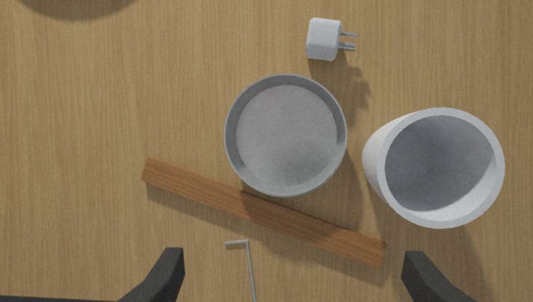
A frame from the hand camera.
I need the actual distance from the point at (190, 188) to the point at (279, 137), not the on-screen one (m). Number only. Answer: 0.100
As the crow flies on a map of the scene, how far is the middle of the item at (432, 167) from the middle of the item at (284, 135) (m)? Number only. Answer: 0.106
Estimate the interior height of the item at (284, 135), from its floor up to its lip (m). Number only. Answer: 0.024
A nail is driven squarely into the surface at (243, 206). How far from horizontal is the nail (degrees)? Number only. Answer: 90
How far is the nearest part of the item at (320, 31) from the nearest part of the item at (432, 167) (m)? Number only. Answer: 0.069
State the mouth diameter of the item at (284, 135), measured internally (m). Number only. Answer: 0.105
